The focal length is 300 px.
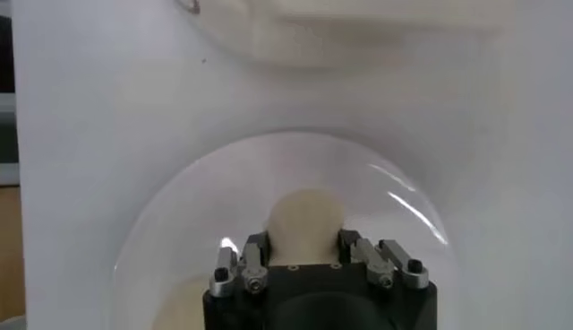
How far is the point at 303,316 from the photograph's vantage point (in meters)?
0.126

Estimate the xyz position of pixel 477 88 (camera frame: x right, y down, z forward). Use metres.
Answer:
(0.199, -0.087, 0.308)

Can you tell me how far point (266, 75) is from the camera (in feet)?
0.907

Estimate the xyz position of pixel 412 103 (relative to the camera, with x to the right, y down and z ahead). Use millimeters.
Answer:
(125, -68, 298)

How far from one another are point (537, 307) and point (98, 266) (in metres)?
0.446

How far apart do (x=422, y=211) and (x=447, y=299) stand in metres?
0.096

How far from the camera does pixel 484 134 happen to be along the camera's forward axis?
1.013 ft

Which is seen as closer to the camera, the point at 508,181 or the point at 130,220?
the point at 130,220

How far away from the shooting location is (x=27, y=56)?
24.7 cm

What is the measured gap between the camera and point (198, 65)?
0.877 feet

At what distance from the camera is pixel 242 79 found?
0.896 feet

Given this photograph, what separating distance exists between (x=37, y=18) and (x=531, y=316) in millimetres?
561

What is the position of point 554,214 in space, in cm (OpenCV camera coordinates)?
(29.2, 4.8, 32.0)

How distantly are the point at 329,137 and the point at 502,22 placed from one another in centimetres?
23.4

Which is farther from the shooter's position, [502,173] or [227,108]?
[502,173]

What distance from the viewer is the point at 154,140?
26.2 centimetres

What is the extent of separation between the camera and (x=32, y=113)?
0.248 metres

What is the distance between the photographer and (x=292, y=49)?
0.918ft

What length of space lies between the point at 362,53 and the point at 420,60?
63 mm

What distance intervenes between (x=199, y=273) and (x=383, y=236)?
0.174 m
